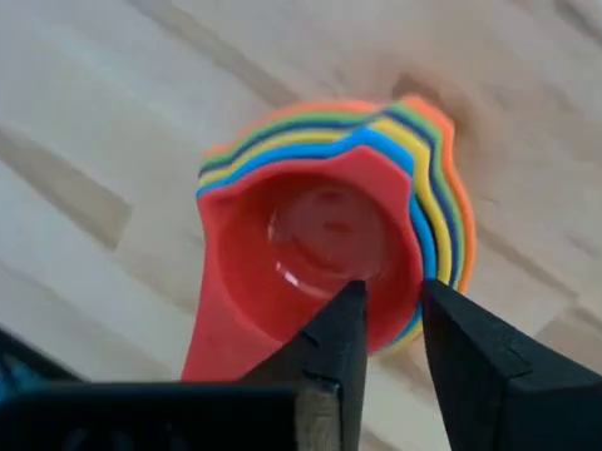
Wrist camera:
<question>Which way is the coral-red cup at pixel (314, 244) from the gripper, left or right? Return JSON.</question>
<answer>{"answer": "left"}</answer>
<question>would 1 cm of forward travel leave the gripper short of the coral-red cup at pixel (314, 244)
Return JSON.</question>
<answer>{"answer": true}</answer>
